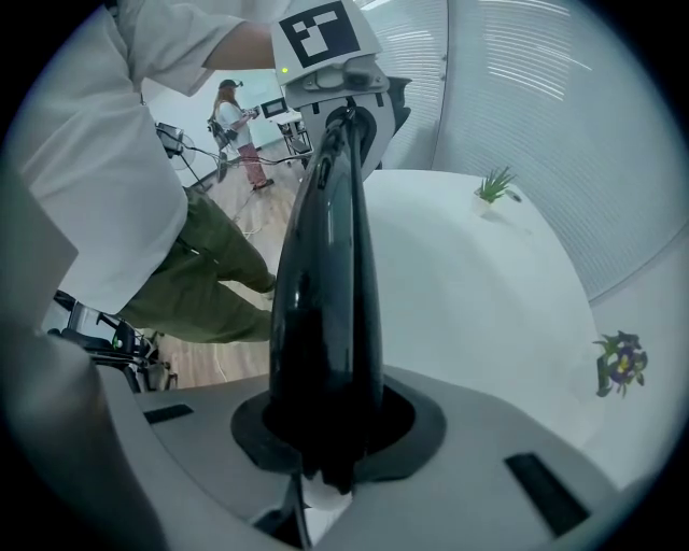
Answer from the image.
The depth of point x=230, y=379 is 36.6 inches.
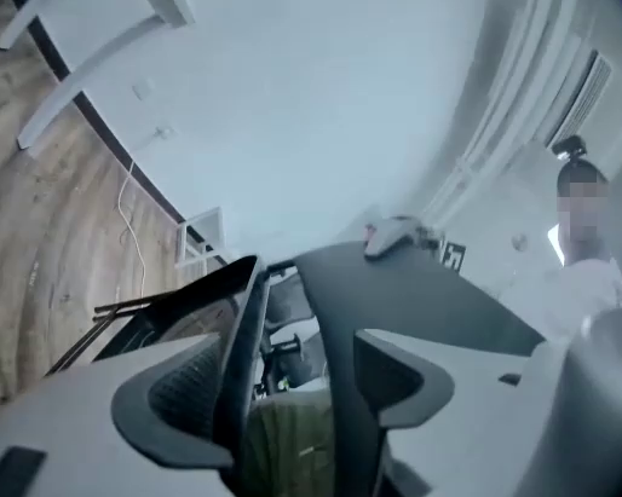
The depth of point x=310, y=377 is 65.9 inches.
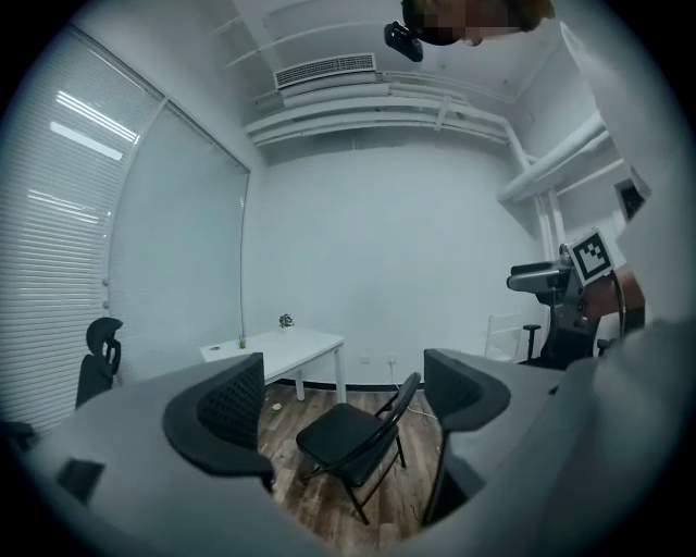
The depth of point x=399, y=240 is 60.6 inches.
